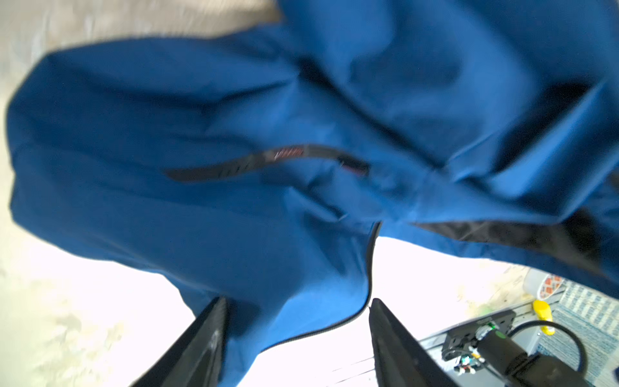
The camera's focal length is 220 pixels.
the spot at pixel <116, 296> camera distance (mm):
197
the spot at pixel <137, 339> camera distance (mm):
217
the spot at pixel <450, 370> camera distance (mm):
452
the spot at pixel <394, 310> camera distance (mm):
345
